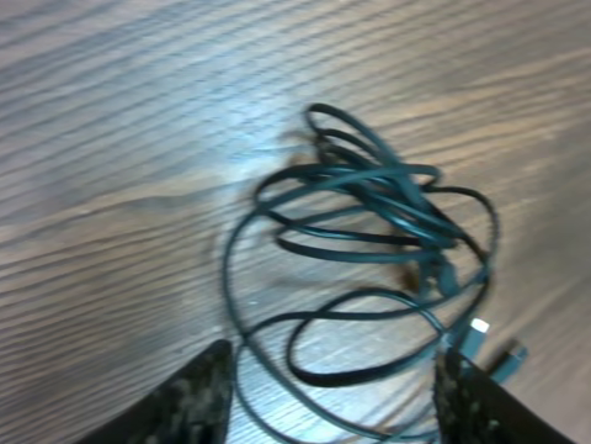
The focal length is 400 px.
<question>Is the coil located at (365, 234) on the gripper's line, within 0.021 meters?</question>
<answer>No.</answer>
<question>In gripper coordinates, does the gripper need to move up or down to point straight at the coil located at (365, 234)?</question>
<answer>Down.</answer>
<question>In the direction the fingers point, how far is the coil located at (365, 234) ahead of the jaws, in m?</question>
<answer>0.141 meters.</answer>
